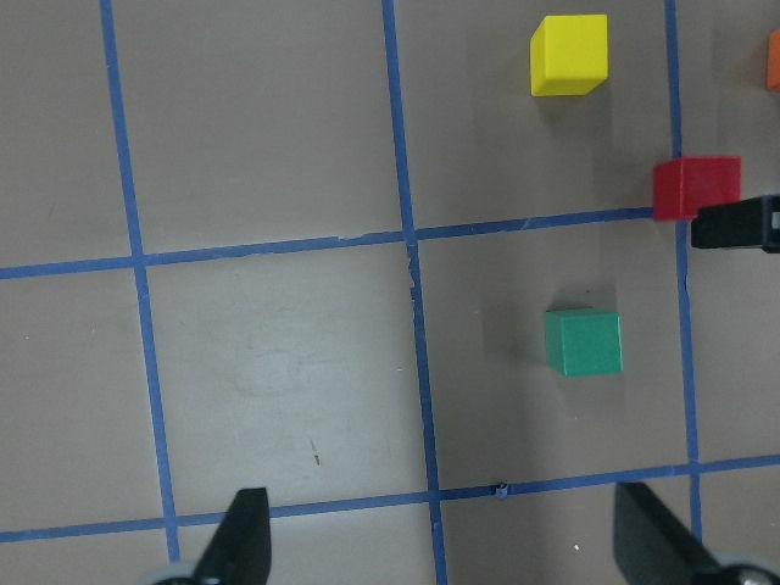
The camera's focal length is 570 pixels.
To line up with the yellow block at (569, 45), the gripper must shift right.
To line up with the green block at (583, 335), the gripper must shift right.
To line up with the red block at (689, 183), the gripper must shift right.
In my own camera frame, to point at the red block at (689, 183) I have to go up.
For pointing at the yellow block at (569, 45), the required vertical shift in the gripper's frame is up.
